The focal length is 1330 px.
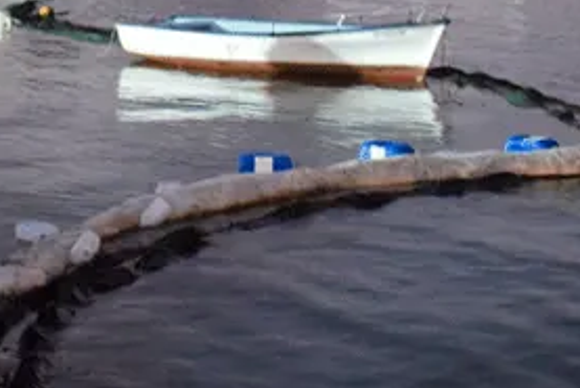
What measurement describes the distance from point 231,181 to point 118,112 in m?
10.4

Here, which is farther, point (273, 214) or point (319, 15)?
point (319, 15)

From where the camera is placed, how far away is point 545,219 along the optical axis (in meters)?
19.5

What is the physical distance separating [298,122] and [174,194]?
974 cm

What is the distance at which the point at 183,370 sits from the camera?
13.5 meters

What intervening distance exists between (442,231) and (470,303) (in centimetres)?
323

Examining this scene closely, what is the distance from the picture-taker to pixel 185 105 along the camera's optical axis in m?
30.8

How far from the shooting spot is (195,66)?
1411 inches

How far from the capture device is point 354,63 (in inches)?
1338

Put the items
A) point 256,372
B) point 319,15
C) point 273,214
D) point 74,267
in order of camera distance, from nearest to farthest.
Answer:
point 256,372 < point 74,267 < point 273,214 < point 319,15

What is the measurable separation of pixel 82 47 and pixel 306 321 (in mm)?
28877

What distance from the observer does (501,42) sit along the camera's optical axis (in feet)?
151

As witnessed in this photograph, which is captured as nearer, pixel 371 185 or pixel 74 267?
pixel 74 267

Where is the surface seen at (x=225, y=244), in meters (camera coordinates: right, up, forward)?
(-0.88, -0.68, 18.13)

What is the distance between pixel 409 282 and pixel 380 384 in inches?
144

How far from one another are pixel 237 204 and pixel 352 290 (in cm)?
396

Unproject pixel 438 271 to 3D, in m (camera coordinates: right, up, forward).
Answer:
(1.89, -0.98, 17.03)

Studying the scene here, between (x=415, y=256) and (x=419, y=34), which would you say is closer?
(x=415, y=256)

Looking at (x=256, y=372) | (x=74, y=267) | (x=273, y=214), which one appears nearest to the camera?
(x=256, y=372)

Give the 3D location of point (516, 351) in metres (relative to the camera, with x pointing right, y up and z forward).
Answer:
(2.37, -1.64, 14.08)

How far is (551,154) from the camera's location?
22239 mm

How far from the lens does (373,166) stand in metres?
21.3

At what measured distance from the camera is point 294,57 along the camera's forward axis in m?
33.8
